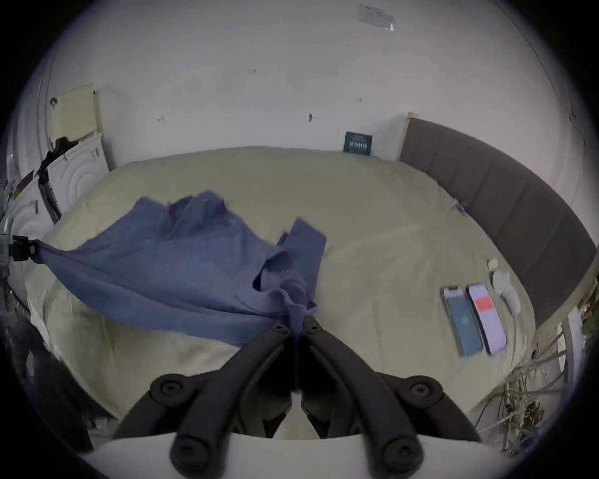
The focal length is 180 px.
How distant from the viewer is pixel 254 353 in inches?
2.66

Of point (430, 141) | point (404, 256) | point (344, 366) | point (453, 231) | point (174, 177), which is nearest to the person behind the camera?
point (344, 366)

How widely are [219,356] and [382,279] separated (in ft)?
0.894

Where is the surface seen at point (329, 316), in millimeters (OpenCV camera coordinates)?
(42, 107, 230)

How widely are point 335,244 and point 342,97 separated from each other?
95.9cm

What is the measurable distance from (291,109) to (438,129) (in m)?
0.789

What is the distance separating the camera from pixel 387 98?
0.763m

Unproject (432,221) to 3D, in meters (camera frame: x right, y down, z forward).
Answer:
(0.374, -0.051, 0.410)

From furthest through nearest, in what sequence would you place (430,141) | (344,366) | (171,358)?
(430,141) > (171,358) > (344,366)

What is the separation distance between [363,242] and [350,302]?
5.50 inches

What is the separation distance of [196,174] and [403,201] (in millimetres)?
739

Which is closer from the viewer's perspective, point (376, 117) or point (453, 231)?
point (453, 231)

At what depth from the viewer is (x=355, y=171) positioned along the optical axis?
0.661 metres

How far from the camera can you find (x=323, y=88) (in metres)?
0.751

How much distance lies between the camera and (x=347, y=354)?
0.217 feet

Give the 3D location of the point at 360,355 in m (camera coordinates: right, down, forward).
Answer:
(0.078, 0.149, 0.189)

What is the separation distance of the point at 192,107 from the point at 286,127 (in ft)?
2.045

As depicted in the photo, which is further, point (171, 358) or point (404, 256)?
point (404, 256)

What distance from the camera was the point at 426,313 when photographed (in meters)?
0.229

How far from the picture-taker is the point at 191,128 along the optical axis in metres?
0.843

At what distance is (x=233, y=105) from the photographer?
31.11 inches

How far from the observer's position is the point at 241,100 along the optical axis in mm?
776

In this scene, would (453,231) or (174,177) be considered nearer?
(453,231)
